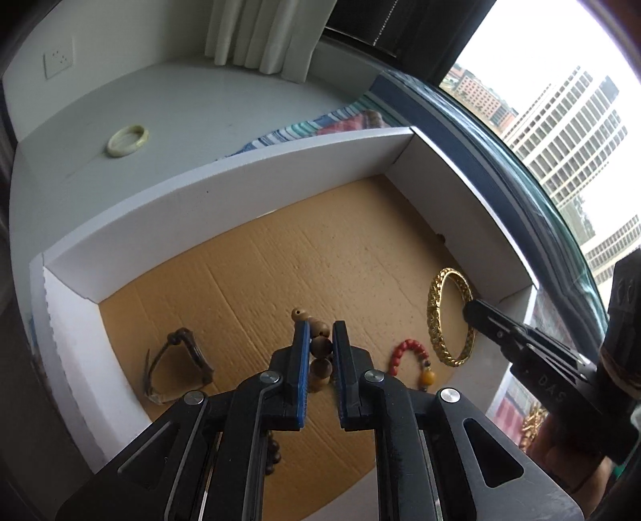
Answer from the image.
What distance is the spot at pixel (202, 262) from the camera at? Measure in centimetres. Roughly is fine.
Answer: roughly 22 centimetres
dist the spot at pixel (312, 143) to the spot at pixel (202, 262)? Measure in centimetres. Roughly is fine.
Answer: roughly 16 centimetres
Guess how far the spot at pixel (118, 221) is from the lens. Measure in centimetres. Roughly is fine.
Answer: roughly 13 centimetres
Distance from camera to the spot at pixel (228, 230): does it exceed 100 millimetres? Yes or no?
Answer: yes
